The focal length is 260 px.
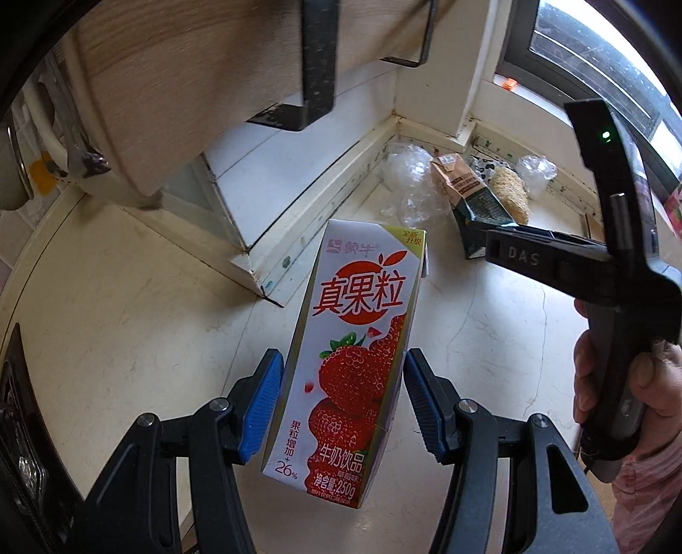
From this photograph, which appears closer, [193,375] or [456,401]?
[456,401]

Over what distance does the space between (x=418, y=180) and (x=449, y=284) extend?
0.100 m

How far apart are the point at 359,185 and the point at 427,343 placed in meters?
0.172

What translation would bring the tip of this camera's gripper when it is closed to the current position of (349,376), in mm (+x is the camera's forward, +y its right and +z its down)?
(-28, 4, 0)

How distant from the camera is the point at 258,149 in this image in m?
0.135

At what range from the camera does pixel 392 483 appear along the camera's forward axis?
141 mm

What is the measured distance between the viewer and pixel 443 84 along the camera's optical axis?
0.674 ft

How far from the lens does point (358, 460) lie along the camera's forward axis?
0.300 feet

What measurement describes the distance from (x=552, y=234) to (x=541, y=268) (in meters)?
0.094

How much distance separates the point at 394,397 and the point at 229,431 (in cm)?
6.3

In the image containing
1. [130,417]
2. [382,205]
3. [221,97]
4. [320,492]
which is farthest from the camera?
[382,205]

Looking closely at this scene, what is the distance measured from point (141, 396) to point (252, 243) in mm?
163

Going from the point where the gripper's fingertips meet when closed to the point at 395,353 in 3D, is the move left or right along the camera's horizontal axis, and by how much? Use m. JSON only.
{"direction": "right", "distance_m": 0.022}

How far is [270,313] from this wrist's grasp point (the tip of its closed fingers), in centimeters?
8.7

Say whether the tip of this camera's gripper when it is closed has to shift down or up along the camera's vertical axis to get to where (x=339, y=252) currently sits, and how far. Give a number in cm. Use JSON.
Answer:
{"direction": "up", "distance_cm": 5.1}

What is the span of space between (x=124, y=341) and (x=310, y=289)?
8.09 inches

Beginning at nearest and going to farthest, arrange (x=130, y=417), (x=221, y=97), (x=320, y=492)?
1. (x=221, y=97)
2. (x=320, y=492)
3. (x=130, y=417)

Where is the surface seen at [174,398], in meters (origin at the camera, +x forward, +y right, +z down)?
(0.164, -0.129, 0.085)

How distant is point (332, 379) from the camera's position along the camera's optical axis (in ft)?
0.340

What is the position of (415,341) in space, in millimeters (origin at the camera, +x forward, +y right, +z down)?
(188, 56, 39)

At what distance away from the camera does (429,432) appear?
0.073 meters

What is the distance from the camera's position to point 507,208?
198 mm

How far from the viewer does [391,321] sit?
0.346 feet

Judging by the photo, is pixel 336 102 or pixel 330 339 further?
pixel 336 102

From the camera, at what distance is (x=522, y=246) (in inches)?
4.03

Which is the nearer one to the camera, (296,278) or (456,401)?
(456,401)

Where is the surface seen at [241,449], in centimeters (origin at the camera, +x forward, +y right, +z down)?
(6.2, -2.8, 4.6)
